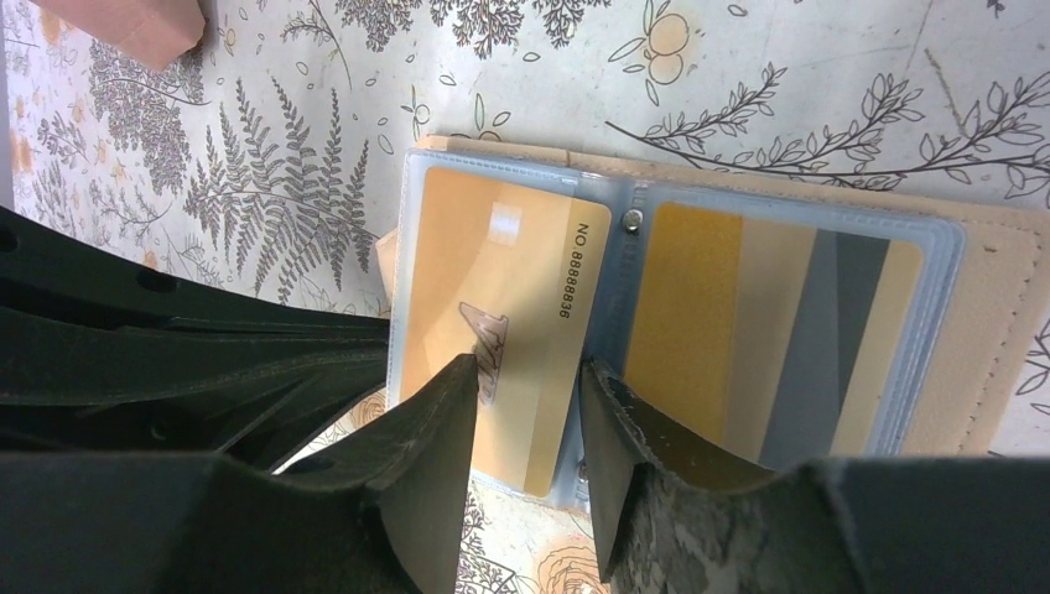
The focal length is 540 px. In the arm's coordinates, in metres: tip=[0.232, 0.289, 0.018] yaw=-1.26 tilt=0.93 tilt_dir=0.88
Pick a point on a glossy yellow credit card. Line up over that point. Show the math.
Glossy yellow credit card: pixel (508, 274)
Going straight down, the gripper lands at: (536, 365)
Error right in the image ≈ -0.005 m
Error up in the image ≈ 0.026 m
Image right, in the arm's axes = (cos(yaw), sin(yaw)) = (cos(-1.26), sin(-1.26)) = (0.306, -0.952)
Image up, in the arm's axes = (-sin(yaw), cos(yaw)) = (0.952, 0.306)
Move = error right × image right + error up × image up = -0.005 × (0.306, -0.952) + 0.026 × (0.952, 0.306) = (0.023, 0.013) m
Target = tip + move = (0.232, 0.289) + (0.023, 0.013) = (0.255, 0.302) m
Length of the move = √(0.023² + 0.013²) = 0.026 m
Lined up before moving (within 0.02 m)? 0.026 ≥ 0.02, so no
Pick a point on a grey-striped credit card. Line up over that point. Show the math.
Grey-striped credit card: pixel (768, 322)
Going straight down, the gripper lands at: (536, 365)
Error right in the image ≈ 0.060 m
Error up in the image ≈ 0.017 m
Image right, in the arm's axes = (cos(yaw), sin(yaw)) = (cos(-1.26), sin(-1.26)) = (0.306, -0.952)
Image up, in the arm's axes = (-sin(yaw), cos(yaw)) = (0.952, 0.306)
Move = error right × image right + error up × image up = 0.060 × (0.306, -0.952) + 0.017 × (0.952, 0.306) = (0.035, -0.052) m
Target = tip + move = (0.232, 0.289) + (0.035, -0.052) = (0.267, 0.237) m
Length of the move = √(0.035² + (-0.052)²) = 0.063 m
Lined up before moving (within 0.02 m)? 0.063 ≥ 0.02, so no
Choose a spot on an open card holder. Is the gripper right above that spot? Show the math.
Open card holder: pixel (991, 334)
Going straight down, the gripper lands at: (536, 365)
Error right in the image ≈ 0.099 m
Error up in the image ≈ 0.018 m
Image right, in the arm's axes = (cos(yaw), sin(yaw)) = (cos(-1.26), sin(-1.26)) = (0.306, -0.952)
Image up, in the arm's axes = (-sin(yaw), cos(yaw)) = (0.952, 0.306)
Move = error right × image right + error up × image up = 0.099 × (0.306, -0.952) + 0.018 × (0.952, 0.306) = (0.047, -0.089) m
Target = tip + move = (0.232, 0.289) + (0.047, -0.089) = (0.279, 0.200) m
Length of the move = √(0.047² + (-0.089)²) = 0.101 m
Lined up (within 0.02 m)? 0.101 ≥ 0.02, so no
